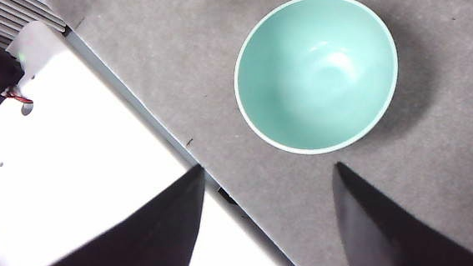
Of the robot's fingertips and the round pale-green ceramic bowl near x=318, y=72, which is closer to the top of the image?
the round pale-green ceramic bowl near x=318, y=72

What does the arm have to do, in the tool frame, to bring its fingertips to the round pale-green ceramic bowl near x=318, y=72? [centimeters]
4.4 centimeters right, 3.5 centimeters down, 20.1 centimeters forward

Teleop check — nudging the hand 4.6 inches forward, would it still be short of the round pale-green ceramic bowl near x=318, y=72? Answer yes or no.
yes

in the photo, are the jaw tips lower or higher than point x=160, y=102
lower

